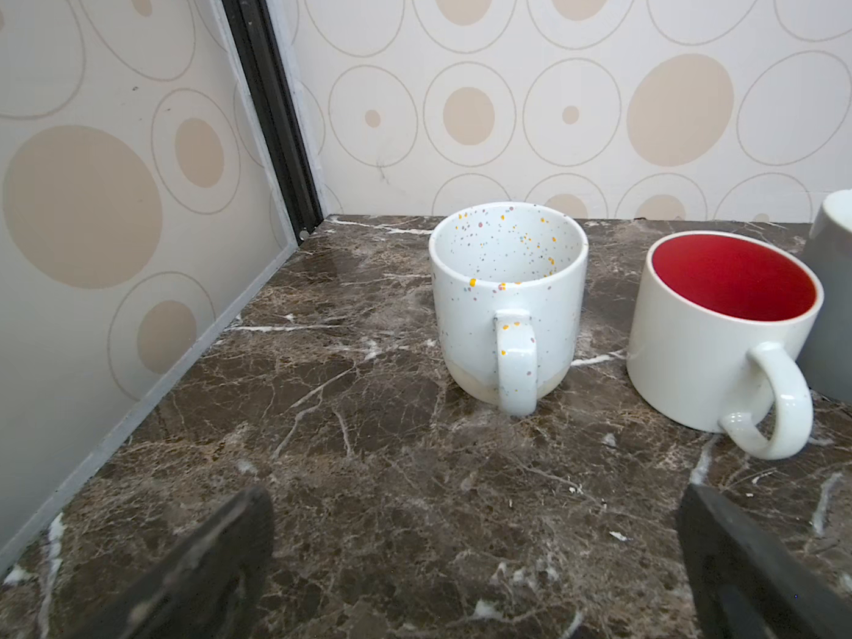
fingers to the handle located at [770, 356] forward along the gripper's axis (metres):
0.090
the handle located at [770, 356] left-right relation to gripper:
right
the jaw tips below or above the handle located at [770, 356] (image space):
below
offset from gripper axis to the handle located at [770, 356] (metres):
right: 0.137 and down: 0.027
